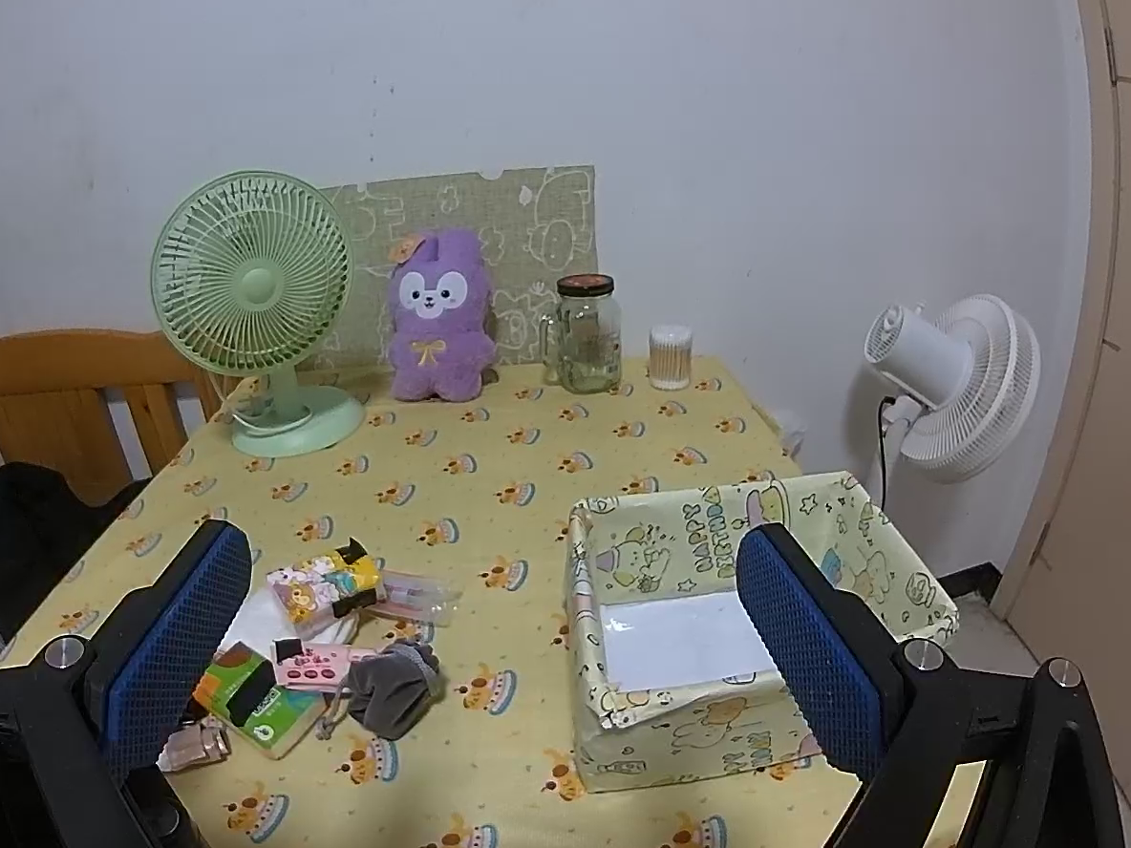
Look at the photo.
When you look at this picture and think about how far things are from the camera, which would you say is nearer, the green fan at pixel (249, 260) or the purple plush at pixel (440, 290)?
The green fan, by the look of it.
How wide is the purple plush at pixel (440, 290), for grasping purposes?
Something like 12 centimeters.
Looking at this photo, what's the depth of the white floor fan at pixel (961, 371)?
About 63 centimeters from the camera.
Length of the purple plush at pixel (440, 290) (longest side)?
I'd put the purple plush at pixel (440, 290) at 23 centimeters.
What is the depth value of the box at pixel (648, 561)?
Its depth is about 36 centimeters.
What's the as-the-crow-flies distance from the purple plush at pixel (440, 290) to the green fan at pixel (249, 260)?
Estimated: 27 centimeters.
